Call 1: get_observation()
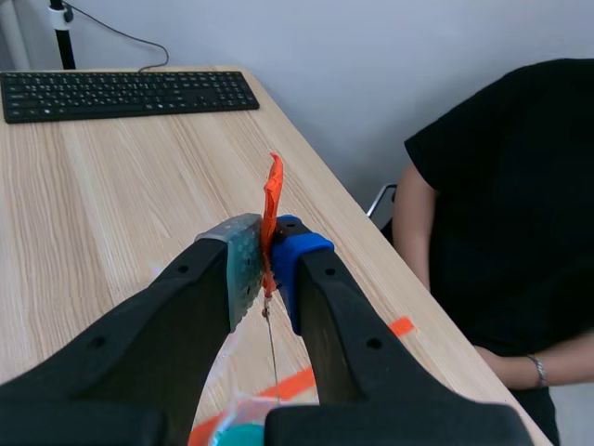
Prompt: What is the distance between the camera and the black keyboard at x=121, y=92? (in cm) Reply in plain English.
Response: Somewhere near 63.8 cm.

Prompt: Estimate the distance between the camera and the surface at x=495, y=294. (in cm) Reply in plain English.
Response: Around 63.0 cm.

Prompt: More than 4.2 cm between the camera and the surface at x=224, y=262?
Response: yes

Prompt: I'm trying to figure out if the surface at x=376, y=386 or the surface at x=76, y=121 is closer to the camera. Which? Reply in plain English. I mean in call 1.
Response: The surface at x=376, y=386 is closest.

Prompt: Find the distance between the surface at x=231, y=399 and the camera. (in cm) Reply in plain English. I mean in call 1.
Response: The surface at x=231, y=399 sits about 38.0 cm away.

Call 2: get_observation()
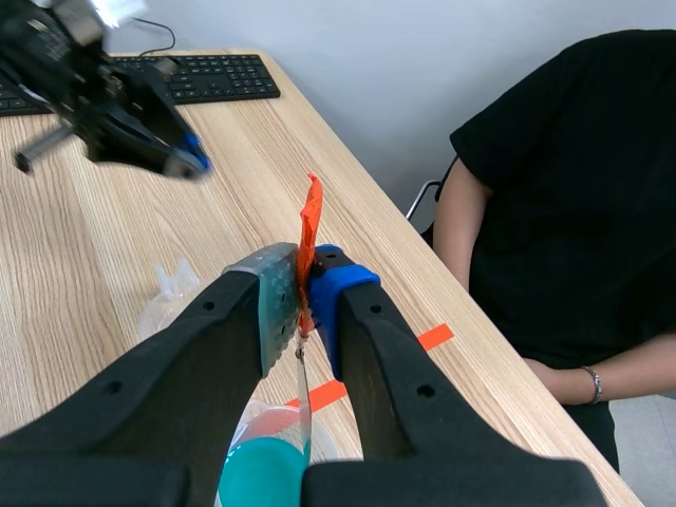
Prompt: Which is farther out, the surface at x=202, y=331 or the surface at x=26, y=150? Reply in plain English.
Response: The surface at x=26, y=150.

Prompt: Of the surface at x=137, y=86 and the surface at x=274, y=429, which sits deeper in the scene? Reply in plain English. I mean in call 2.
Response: It's the surface at x=274, y=429.

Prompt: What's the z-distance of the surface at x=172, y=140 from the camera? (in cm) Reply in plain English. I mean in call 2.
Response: 33.2 cm or so.

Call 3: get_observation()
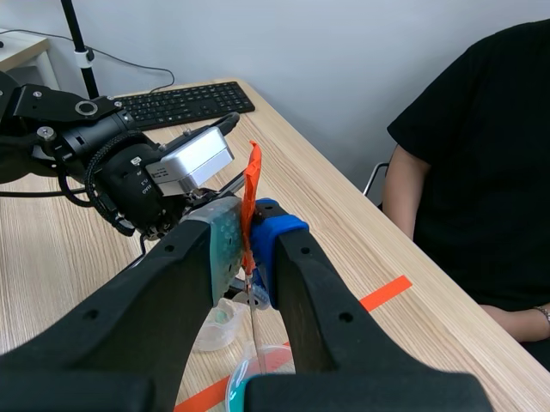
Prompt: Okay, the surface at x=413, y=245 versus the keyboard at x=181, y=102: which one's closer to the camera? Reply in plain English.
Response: The surface at x=413, y=245 is nearer the lens.

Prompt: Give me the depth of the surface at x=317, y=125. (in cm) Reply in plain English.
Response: It's 94.1 cm away.

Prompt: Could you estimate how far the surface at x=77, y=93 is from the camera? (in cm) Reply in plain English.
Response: The depth is 101.8 cm.

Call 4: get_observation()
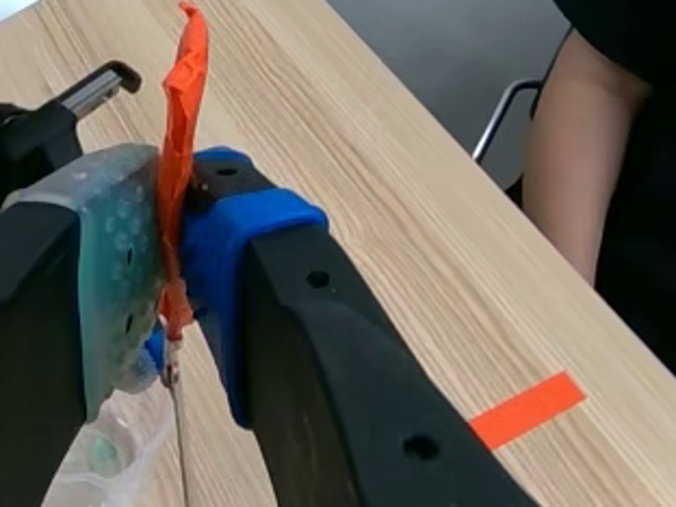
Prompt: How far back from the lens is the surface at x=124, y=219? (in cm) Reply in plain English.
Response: It's about 11.3 cm away.

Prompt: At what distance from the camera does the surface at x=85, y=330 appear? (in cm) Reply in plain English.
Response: The camera is 10.5 cm from the surface at x=85, y=330.

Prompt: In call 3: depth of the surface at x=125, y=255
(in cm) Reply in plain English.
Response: I'd say 47.8 cm.

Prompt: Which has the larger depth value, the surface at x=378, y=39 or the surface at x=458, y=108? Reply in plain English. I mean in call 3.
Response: That would be the surface at x=378, y=39.

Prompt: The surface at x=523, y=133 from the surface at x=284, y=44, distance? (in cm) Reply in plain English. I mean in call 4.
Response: The distance is about 34.0 cm.

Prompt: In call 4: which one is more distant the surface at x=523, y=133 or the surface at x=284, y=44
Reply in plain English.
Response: That would be the surface at x=523, y=133.

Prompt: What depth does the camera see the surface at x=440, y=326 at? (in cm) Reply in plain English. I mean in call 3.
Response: Its depth is about 45.9 cm.

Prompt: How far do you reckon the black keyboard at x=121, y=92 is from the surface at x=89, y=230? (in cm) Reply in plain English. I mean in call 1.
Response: About 30.2 cm apart.

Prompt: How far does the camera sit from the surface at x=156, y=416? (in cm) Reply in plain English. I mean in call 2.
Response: 6.5 cm.

